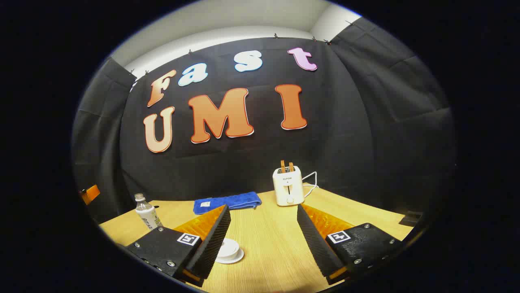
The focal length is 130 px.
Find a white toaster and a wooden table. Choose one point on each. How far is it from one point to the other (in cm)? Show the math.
White toaster: at (287, 186), depth ≈ 53.3 cm
Wooden table: at (263, 227), depth ≈ 36.7 cm
Gap across the image ≈ 16.0 cm
Depth gap = 53.3 - 36.7 = 16.6 cm
Straight-line distance = √(gap across the image² + depth gap²) = √(16.0² + 16.6²) = 23.1 cm
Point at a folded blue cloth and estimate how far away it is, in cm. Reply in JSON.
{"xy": [227, 202], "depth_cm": 61.6}
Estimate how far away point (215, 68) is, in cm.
69.7
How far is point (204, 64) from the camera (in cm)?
68.7
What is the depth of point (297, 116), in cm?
79.6
